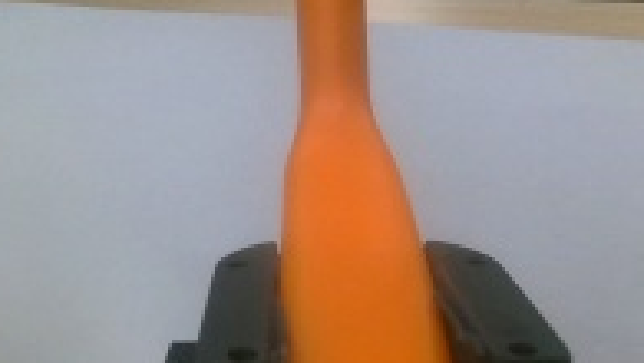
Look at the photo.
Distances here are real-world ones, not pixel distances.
the point at (1, 235) ↔ the point at (450, 209) distance:
176 mm.
depth to the point at (239, 348):
79 mm.
depth at the point at (450, 209):
258 mm.
viewer distance to the point at (596, 163):
273 mm.
camera-to-point at (473, 153) distance:
289 mm.
the point at (473, 153) ↔ the point at (586, 226) distance:
61 mm.
the point at (586, 226) camera distance:
242 mm.
camera-to-point at (150, 235) distance:
267 mm.
